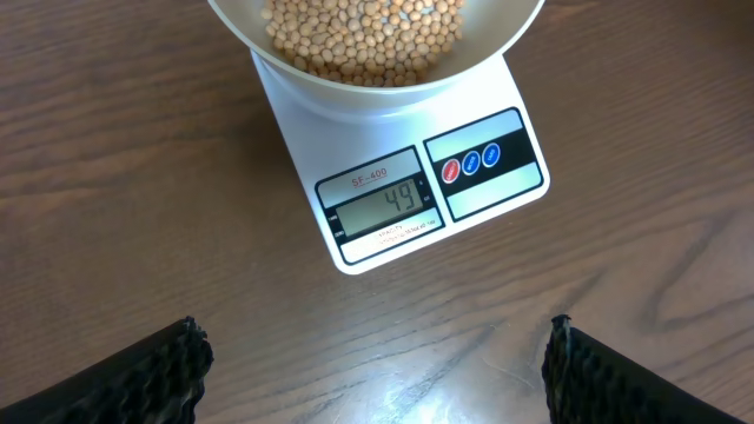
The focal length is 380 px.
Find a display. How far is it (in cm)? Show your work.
Position in the image: (391, 201)
Edge pixels: (340, 222), (417, 193)
Span in the image = √((417 − 340)² + (222 − 193)²) = 82 px
Actual span ≈ 5.2 cm
Depth = focal length × actual span ÷ span in the image = 380 × 5.2 ÷ 82 = 24.1 cm
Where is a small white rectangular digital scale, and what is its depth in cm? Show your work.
Position in the image: (415, 171)
Edge pixels: (296, 167), (513, 81)
Span in the image = √((513 − 296)² + (167 − 81)²) = 233 px
Actual span ≈ 15.2 cm
Depth = focal length × actual span ÷ span in the image = 380 × 15.2 ÷ 233 = 24.8 cm
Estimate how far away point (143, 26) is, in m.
0.257
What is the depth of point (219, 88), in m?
0.258
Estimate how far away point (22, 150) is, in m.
0.244
